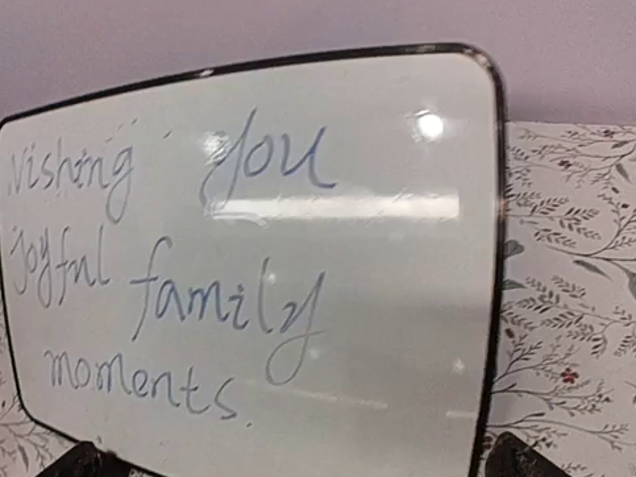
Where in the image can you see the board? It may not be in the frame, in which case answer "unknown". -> x=261, y=281
